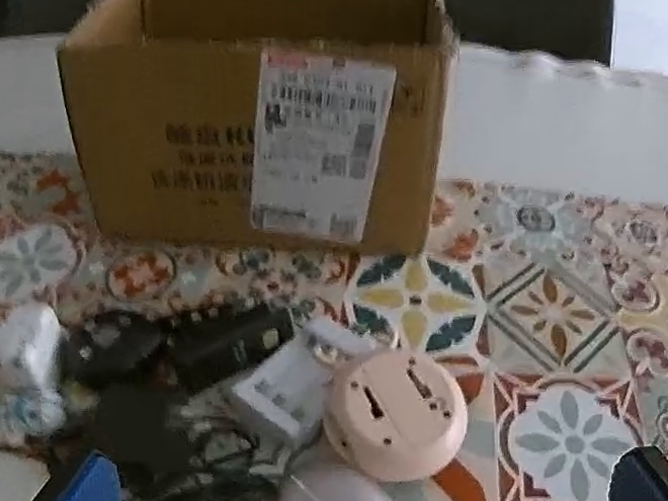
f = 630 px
Query: Claim one: the cardboard box at 183,149 is longer than the pink round gadget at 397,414. Claim two: the cardboard box at 183,149 is shorter than the pink round gadget. Which one can be accepted, claim one or claim two?
[A] claim one
[B] claim two
Result: [A]
Query: Which of the pink round gadget or the cardboard box at 183,149 could be photographed in full against the smaller backdrop?
[A] the pink round gadget
[B] the cardboard box
Result: [A]
Query: Starting at the middle of the photo, does the path to the cardboard box at 183,149 head towards or away from the left border?
[A] towards
[B] away from
Result: [A]
